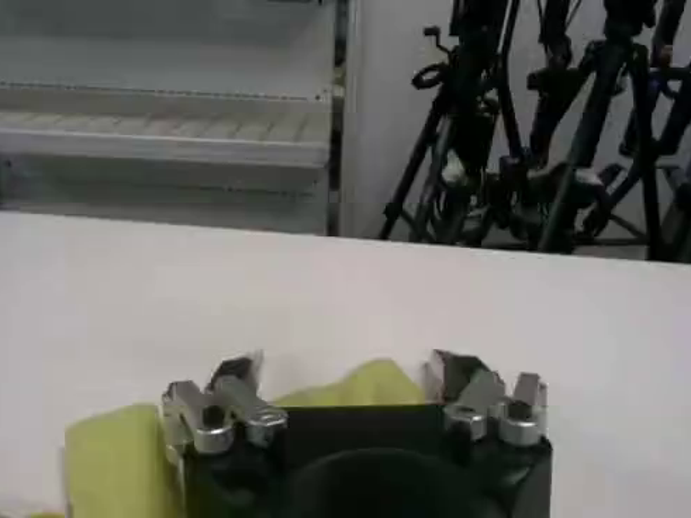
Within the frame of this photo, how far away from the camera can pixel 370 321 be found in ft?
0.862

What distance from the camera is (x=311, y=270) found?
311 mm

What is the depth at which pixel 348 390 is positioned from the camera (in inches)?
8.32

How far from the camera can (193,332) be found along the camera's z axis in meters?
0.246

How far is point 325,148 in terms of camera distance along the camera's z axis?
2.616 feet

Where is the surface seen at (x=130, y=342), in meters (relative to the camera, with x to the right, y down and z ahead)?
(-0.111, 0.043, 0.237)

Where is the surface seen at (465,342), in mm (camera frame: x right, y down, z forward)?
(64, 45, 250)

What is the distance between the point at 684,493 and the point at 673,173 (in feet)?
3.665

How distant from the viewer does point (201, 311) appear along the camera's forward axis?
0.264 metres

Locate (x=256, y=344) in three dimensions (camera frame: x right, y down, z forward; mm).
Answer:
(-46, 44, 240)

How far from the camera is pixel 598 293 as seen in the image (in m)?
0.302

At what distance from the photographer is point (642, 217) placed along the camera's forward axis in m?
1.231

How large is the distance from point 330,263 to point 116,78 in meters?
1.045

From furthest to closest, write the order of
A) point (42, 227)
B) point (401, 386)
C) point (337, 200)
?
1. point (337, 200)
2. point (42, 227)
3. point (401, 386)

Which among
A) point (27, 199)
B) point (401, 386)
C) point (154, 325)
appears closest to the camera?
point (401, 386)

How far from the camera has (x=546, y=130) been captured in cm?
89.1

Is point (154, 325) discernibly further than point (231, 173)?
No

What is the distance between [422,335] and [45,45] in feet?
4.035

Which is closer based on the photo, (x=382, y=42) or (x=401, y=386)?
(x=401, y=386)

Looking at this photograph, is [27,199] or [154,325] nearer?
[154,325]

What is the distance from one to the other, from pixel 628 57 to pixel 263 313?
91.9 cm

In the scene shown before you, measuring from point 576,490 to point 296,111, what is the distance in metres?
0.939
